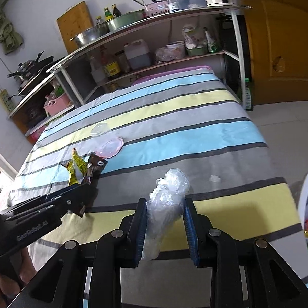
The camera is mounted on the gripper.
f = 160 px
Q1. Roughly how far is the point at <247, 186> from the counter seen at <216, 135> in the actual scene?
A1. 7.9 cm

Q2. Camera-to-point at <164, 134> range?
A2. 21.9 cm

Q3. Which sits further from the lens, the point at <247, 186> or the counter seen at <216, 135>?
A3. The counter seen at <216, 135>

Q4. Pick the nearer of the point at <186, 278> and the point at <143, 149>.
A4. The point at <186, 278>

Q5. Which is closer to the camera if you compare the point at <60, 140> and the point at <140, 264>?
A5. The point at <140, 264>

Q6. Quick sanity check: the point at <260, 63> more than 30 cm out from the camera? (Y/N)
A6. Y

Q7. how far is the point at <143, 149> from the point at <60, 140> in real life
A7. 26.6 cm

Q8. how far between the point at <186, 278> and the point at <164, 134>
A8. 17.7 cm

